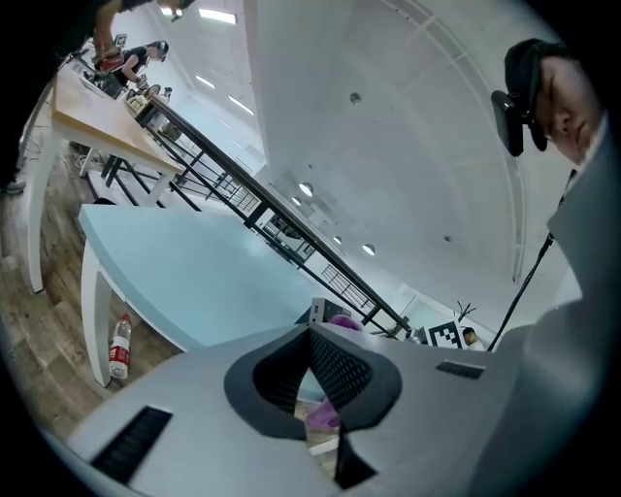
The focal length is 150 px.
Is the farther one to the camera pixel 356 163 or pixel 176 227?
pixel 356 163

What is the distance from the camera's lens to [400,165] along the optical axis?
2.62 metres

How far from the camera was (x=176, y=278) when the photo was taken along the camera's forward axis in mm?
174

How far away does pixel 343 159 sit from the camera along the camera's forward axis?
11.468 ft

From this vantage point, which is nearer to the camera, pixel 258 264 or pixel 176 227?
pixel 176 227

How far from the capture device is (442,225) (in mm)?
2879

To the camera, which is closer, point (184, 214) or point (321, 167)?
point (184, 214)

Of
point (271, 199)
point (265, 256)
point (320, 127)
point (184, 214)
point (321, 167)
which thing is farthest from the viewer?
point (321, 167)

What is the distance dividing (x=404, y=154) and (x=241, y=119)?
205.76 inches

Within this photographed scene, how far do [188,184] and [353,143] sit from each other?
12.238 feet

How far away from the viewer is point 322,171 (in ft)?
14.18

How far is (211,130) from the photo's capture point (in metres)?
3.70

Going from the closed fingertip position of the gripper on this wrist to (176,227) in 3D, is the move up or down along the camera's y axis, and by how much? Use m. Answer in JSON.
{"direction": "up", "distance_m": 0.099}

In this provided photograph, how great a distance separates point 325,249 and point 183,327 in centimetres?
101.3

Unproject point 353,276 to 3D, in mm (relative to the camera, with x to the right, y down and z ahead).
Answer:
(364, 242, 1202)

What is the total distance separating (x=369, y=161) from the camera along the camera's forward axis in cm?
309.0

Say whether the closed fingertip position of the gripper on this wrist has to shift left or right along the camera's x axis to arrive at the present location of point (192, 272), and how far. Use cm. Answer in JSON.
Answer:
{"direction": "left", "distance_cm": 21.7}

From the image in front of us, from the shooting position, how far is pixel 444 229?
114.32 inches

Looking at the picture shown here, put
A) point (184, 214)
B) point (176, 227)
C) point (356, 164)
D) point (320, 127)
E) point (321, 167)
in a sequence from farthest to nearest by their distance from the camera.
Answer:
1. point (321, 167)
2. point (356, 164)
3. point (320, 127)
4. point (184, 214)
5. point (176, 227)

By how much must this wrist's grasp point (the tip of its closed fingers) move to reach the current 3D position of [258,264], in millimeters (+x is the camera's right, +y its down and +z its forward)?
(-204, 10, 420)

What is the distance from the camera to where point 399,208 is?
3.57 meters

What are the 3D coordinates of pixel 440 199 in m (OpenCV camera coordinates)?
(2.810, -1.052, 2.485)

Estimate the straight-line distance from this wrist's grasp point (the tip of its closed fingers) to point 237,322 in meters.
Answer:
0.18

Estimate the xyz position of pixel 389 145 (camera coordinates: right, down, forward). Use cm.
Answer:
(160.0, -208.8, 240.1)

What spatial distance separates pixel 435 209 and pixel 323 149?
3.21m

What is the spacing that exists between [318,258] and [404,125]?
23.682 feet

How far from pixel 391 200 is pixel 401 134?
1793mm
